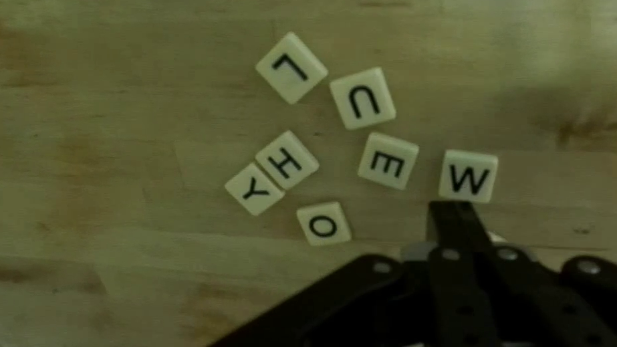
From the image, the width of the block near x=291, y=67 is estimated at 0.7 in.
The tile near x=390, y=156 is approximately 0.7 in in width.
